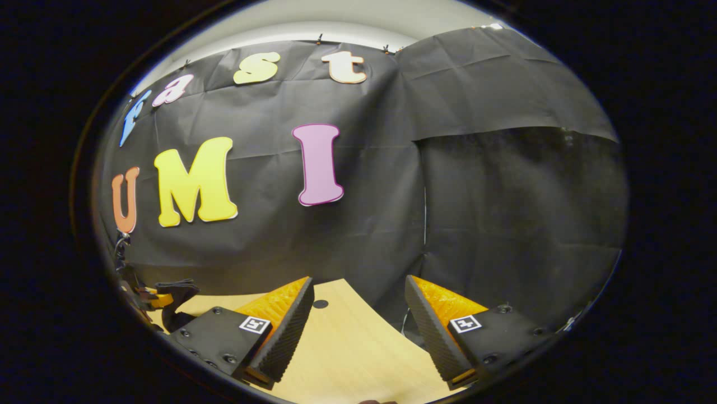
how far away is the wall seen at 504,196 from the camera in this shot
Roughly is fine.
49 cm

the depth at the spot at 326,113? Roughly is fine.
63 cm

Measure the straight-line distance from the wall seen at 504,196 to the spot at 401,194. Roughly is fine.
44 cm

